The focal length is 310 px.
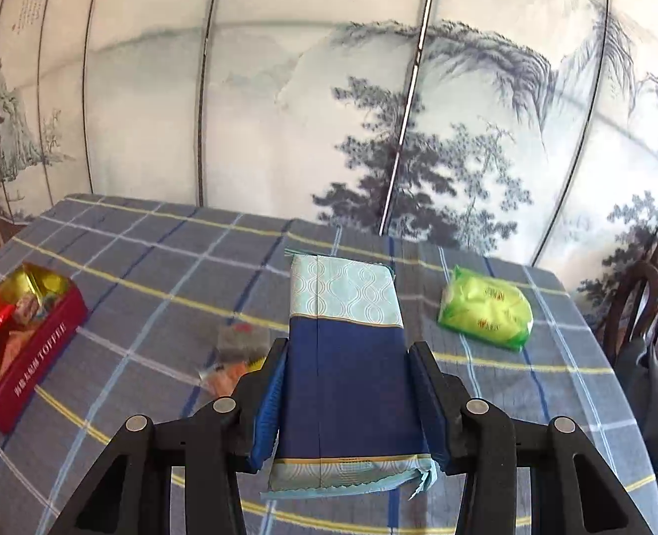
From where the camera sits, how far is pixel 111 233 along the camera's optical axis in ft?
1.66

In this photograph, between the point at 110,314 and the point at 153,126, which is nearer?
the point at 110,314

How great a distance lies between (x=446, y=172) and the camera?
65.6 cm

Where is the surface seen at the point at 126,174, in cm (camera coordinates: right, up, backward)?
(-63.9, 28.6, -77.6)

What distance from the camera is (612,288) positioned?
758 millimetres

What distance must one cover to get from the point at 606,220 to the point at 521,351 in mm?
692

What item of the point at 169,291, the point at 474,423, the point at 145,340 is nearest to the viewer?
the point at 474,423

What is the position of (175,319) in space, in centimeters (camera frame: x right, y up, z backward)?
(-20.2, -6.7, -36.2)

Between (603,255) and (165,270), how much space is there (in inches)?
47.08

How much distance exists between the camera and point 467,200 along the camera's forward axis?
69.0 cm

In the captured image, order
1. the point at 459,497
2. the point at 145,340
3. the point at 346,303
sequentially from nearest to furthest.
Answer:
the point at 346,303
the point at 459,497
the point at 145,340

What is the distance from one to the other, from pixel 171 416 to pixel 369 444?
0.26 meters

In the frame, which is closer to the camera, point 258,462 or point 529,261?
point 258,462

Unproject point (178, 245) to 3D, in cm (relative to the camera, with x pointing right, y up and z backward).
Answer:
(-26.7, 3.8, -49.7)

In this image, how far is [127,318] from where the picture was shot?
346 mm

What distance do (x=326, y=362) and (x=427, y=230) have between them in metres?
0.69

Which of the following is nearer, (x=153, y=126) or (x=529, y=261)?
(x=153, y=126)

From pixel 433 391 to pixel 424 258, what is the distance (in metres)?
0.50

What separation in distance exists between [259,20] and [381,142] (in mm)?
413

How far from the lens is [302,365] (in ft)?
0.35

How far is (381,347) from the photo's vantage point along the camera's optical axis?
0.381 ft

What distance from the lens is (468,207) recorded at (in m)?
0.70

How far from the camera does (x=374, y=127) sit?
61.8 cm
